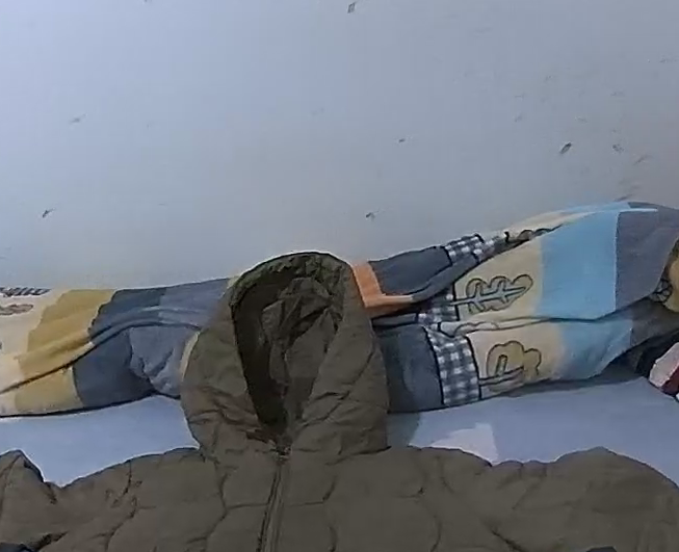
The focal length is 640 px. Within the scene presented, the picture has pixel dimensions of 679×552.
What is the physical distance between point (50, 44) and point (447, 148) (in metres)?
0.908

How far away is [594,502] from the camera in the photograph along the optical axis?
558 mm

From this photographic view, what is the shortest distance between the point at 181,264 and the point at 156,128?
30.7cm

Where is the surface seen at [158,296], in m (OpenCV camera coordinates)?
(-0.328, 0.034, 1.133)

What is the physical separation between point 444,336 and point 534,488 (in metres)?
0.354

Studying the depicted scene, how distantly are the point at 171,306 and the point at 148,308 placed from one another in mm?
41

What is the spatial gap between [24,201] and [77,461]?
81.3 centimetres

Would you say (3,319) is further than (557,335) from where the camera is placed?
Yes

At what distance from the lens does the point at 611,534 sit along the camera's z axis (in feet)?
1.710

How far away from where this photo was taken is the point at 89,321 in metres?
1.008

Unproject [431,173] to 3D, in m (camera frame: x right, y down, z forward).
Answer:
(0.193, -0.220, 1.341)

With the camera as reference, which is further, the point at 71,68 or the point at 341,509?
the point at 71,68

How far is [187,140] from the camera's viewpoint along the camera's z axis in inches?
52.40

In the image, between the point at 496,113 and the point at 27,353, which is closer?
the point at 27,353

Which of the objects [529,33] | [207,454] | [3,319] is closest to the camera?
[207,454]

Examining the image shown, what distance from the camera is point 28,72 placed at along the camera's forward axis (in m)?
1.292

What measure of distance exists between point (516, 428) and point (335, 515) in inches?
13.05

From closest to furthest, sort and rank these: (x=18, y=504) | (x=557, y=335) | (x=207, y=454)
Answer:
(x=18, y=504)
(x=207, y=454)
(x=557, y=335)

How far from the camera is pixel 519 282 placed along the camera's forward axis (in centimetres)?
97.3

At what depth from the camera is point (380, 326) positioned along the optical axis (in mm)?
986

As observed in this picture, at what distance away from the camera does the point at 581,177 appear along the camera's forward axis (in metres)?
1.335

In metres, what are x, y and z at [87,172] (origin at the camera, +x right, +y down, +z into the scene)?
(-0.556, -0.245, 1.346)

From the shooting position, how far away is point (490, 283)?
3.273ft
